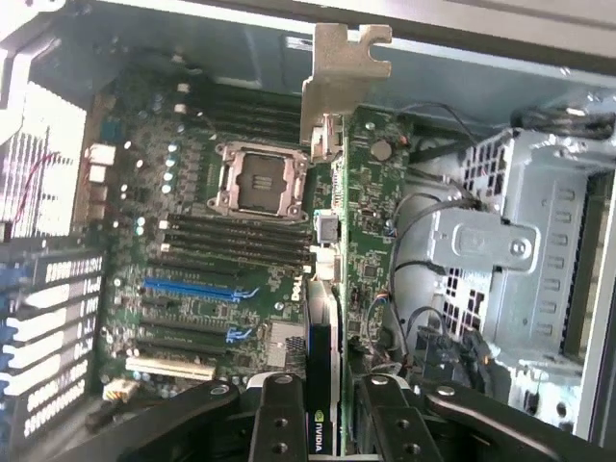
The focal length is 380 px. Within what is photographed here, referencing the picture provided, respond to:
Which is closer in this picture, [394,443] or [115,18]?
[394,443]

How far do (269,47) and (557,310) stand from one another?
31.6 centimetres

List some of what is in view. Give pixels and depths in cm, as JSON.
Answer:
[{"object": "metal drive cage", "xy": [510, 250], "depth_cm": 31.1}, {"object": "motherboard", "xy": [213, 242], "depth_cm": 38.2}, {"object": "empty processor socket", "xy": [258, 177], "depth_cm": 38.2}, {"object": "gpu", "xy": [371, 242], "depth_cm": 38.9}]

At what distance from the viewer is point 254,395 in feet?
0.339

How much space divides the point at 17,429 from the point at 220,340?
17.1cm

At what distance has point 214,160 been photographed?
0.382 m

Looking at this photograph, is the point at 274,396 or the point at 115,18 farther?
the point at 115,18

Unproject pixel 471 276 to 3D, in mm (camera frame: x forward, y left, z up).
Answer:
(348, -151, -38)

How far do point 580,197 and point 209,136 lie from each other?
341 millimetres

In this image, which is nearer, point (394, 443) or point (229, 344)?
point (394, 443)

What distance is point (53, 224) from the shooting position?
0.319m

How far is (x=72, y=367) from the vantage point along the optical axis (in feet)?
1.139

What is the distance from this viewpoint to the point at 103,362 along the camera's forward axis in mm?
385

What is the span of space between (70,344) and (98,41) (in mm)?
259

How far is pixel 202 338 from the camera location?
38.6 centimetres

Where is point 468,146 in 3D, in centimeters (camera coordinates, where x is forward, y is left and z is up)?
(39.5, -16.9, 9.3)

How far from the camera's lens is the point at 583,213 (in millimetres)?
315

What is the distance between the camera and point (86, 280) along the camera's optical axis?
13.65 inches
